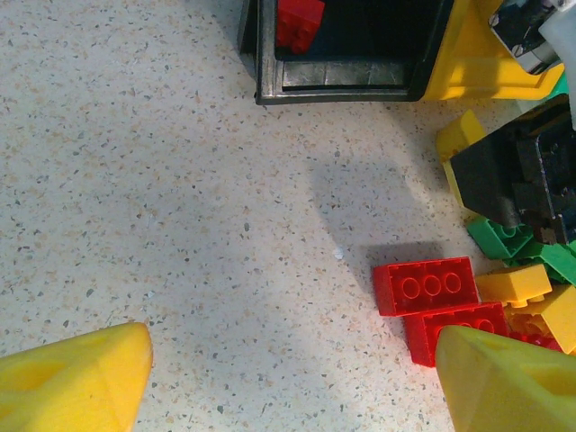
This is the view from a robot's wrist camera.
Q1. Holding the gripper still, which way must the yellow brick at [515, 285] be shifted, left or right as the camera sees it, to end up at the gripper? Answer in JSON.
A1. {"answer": "left"}

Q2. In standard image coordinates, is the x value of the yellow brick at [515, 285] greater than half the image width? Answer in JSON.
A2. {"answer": "yes"}

